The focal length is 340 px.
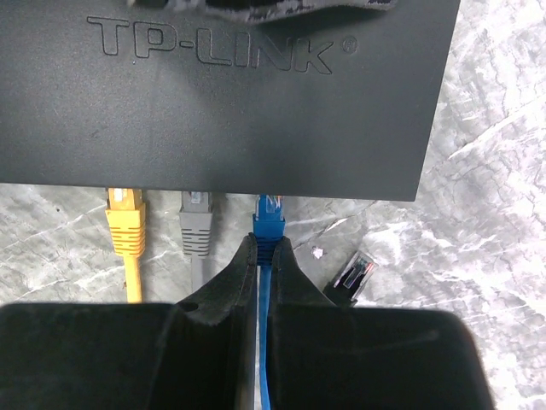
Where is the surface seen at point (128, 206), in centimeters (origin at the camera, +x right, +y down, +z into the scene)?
(-6.0, 0.1, 13.2)

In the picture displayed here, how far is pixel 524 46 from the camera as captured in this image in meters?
0.141

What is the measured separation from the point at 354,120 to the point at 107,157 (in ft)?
0.287

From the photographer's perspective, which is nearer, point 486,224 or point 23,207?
point 23,207

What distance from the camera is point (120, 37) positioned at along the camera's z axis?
101 mm

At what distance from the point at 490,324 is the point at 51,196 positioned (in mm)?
238

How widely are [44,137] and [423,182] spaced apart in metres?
0.155

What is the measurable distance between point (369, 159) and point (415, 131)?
19 millimetres

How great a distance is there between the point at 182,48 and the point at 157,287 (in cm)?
11.0

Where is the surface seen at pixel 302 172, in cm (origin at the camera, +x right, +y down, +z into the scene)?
(0.8, -1.1, 12.4)

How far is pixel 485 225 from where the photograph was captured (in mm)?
170

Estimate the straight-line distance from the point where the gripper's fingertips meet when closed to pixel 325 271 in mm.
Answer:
38

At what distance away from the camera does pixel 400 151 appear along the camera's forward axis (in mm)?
125

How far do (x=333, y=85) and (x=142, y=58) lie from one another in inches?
2.46

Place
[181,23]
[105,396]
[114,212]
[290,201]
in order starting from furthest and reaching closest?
[290,201]
[114,212]
[181,23]
[105,396]

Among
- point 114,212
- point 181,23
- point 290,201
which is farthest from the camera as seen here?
point 290,201

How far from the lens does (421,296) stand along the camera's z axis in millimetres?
181

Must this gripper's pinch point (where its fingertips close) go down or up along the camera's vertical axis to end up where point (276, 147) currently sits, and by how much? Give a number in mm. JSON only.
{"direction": "up", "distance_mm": 38}

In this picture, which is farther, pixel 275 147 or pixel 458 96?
pixel 458 96

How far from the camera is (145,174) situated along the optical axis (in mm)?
120

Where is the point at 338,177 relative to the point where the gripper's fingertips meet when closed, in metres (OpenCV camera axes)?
(0.027, -0.028, -0.023)

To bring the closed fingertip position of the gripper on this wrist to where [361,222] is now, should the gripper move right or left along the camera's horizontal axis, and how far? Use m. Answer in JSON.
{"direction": "right", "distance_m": 0.045}

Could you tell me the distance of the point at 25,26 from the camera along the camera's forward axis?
0.099 metres

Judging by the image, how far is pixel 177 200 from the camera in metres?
0.148

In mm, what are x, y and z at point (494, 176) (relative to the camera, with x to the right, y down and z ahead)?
(104, -13, 161)

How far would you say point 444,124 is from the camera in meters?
0.149
